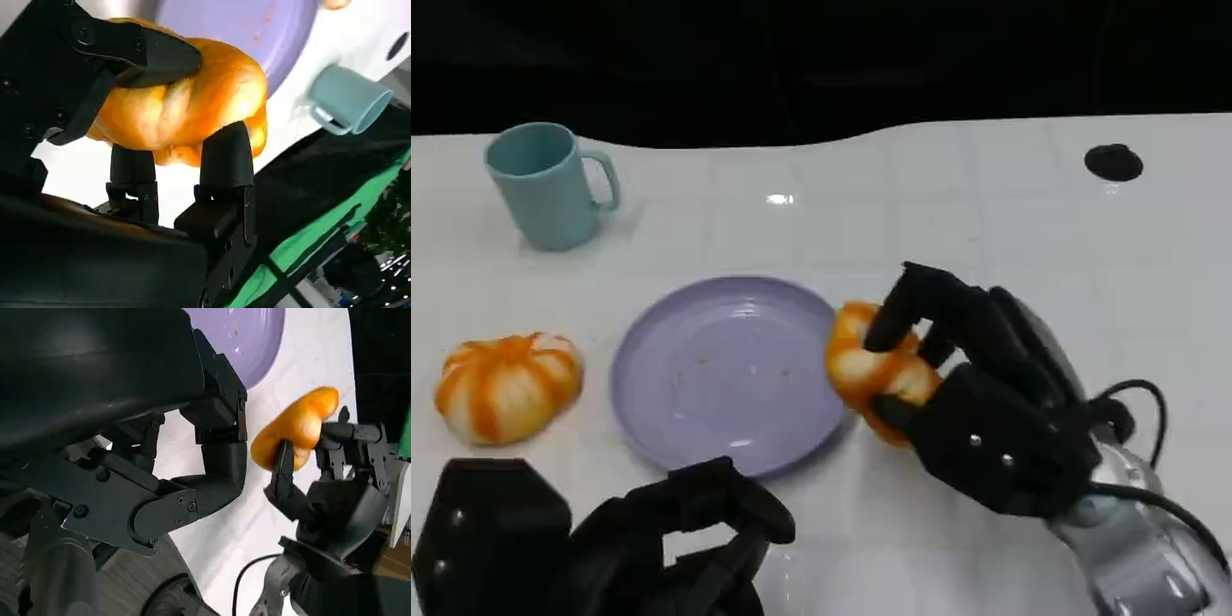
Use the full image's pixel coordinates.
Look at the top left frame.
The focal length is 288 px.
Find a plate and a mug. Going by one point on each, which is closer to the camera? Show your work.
Plate: at (271, 29), depth ≈ 29.1 cm
Mug: at (348, 98), depth ≈ 40.3 cm
Depths: 29.1 < 40.3
Closer to the camera: plate
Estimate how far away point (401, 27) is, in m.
0.502
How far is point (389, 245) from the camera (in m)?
3.122
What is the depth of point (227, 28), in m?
0.258
